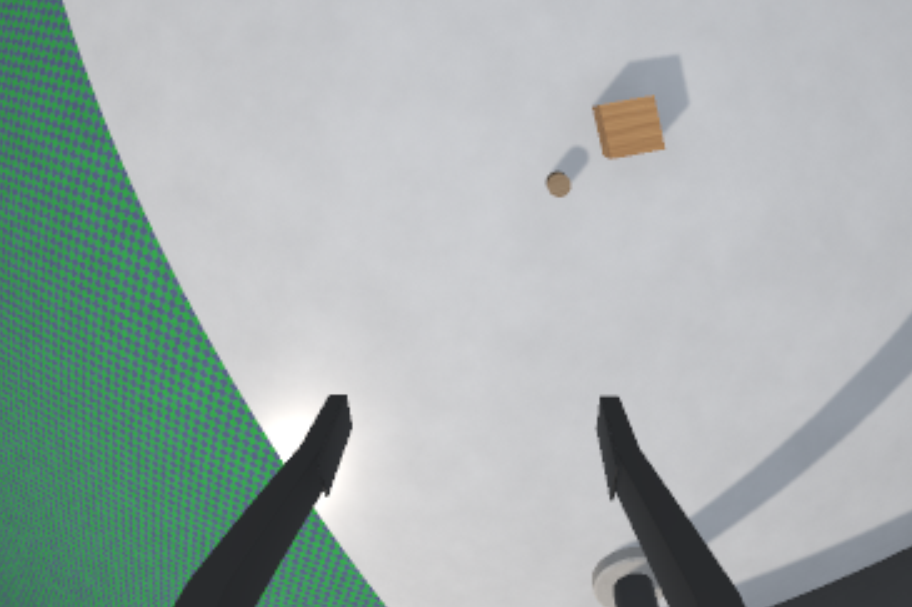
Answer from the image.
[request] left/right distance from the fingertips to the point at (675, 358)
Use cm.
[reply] 16.1 cm right
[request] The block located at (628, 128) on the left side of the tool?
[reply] no
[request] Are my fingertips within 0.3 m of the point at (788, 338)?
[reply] no
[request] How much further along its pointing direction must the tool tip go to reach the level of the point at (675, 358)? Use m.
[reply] ~0.293 m
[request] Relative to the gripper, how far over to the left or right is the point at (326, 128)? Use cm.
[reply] 13.9 cm left
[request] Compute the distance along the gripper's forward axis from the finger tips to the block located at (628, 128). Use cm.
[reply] ~27.6 cm
